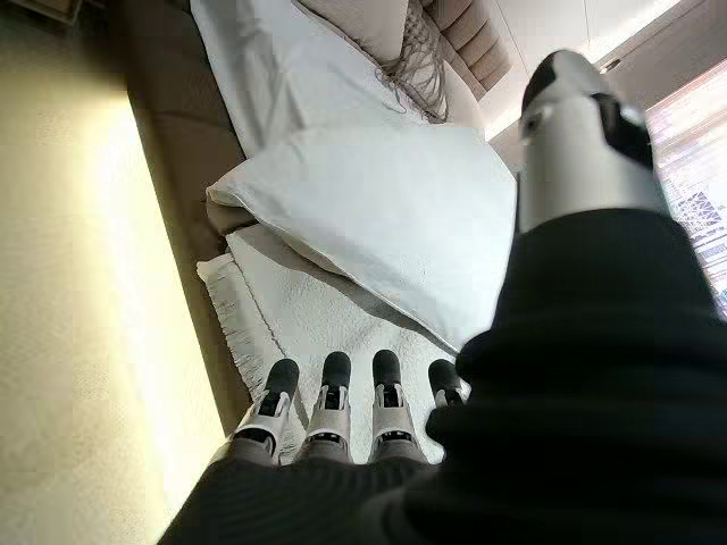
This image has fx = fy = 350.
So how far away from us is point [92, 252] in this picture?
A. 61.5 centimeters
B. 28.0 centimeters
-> A
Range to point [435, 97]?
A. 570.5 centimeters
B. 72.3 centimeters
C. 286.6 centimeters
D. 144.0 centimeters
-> D
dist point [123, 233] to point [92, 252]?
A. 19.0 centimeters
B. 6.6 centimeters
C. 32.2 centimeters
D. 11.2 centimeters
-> B
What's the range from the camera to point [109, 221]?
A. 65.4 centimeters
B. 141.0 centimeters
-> A
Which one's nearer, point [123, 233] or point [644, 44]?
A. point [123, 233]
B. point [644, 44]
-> A
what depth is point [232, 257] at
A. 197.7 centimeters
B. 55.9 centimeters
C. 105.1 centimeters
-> B
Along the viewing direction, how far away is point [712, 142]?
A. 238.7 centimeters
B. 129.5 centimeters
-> A
